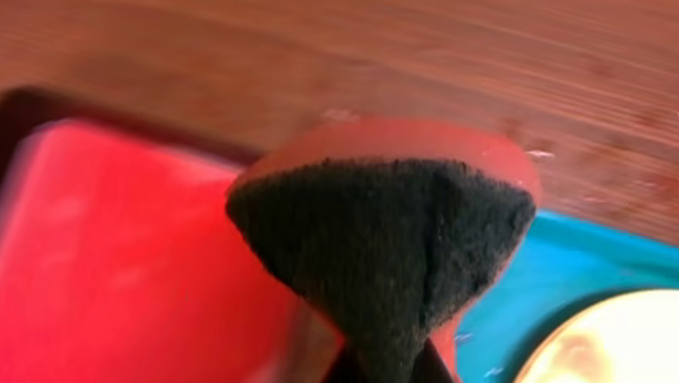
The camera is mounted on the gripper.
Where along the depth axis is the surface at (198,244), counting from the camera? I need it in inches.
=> It's 11.2 in away.
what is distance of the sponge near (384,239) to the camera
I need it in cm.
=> Maybe 7.0 cm.
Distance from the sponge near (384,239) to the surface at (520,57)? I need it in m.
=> Best guess: 0.262 m.
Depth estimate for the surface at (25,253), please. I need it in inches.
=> Maybe 11.4 in.
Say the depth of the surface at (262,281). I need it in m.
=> 0.279 m, roughly.
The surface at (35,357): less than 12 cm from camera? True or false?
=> false
